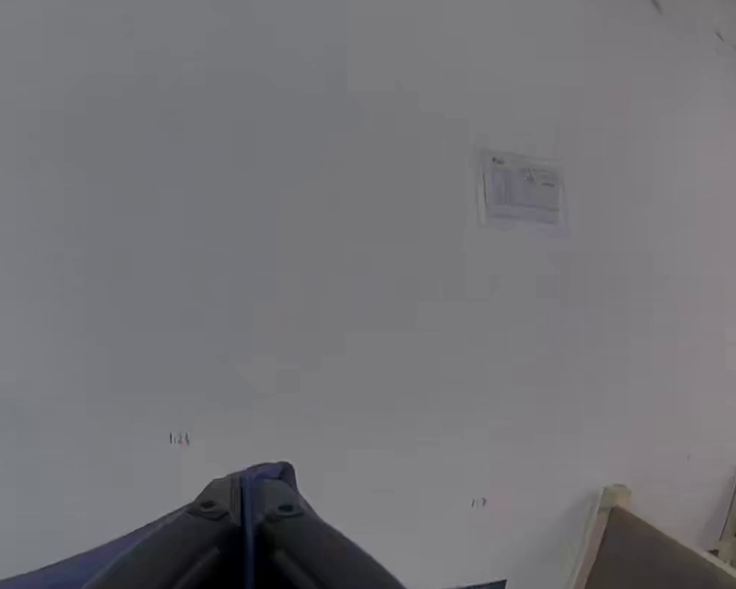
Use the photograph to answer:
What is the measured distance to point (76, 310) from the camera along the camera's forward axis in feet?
2.08

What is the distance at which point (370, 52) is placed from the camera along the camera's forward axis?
78.9 centimetres

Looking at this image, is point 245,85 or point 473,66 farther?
point 473,66

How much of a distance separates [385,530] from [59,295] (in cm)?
78.9

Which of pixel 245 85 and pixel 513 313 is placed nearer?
pixel 245 85

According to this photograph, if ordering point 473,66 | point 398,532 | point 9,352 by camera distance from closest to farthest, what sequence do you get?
point 9,352
point 398,532
point 473,66

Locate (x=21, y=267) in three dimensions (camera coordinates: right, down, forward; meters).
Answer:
(-0.651, -0.057, 0.607)

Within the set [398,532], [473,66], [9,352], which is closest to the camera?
[9,352]

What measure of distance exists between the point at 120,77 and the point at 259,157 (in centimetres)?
34.5

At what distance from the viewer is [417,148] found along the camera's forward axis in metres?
0.80

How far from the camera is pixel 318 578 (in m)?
0.07

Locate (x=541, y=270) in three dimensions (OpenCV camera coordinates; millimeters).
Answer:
(371, -49, 860)

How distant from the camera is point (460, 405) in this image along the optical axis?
80.8cm

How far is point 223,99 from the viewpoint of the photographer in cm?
71.5

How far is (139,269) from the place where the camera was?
66.9cm

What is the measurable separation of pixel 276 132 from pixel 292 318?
0.35 m

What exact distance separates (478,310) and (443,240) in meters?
0.15

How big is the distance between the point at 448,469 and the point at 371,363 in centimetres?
27.6

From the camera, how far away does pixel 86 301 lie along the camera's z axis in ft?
2.10

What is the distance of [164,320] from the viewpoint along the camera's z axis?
67.8 cm

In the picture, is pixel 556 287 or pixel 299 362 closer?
pixel 299 362

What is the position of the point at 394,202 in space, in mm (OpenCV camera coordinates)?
(55, -172, 787)

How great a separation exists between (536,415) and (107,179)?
988mm
